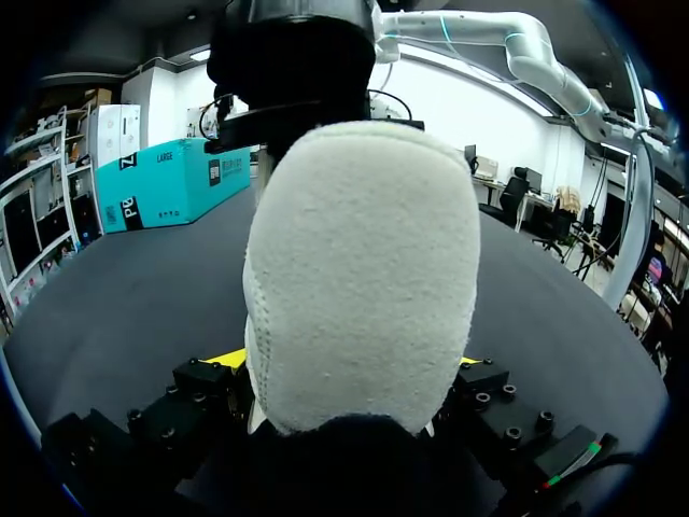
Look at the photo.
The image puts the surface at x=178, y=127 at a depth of two hundred thirty-three centimetres.
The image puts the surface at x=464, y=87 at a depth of two hundred thirty-five centimetres.
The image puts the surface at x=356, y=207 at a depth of five centimetres.
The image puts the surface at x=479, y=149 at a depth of two hundred eighty-four centimetres.
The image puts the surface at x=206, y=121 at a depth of two hundred forty centimetres.
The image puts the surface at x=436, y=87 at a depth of two hundred thirty-nine centimetres.
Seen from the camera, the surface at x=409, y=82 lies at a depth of two hundred thirty-seven centimetres.
